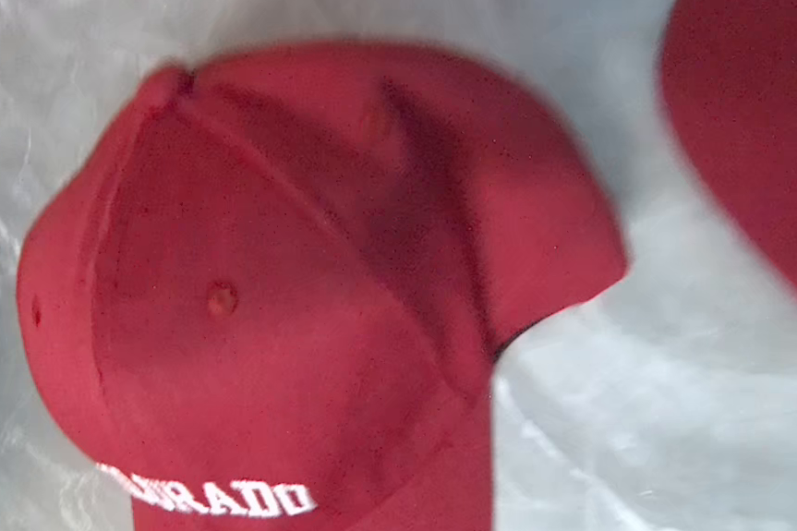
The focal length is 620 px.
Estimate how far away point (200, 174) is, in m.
0.159
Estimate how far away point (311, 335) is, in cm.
16.0
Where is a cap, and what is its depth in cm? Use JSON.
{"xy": [324, 215], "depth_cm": 15.5}
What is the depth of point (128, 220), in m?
0.161
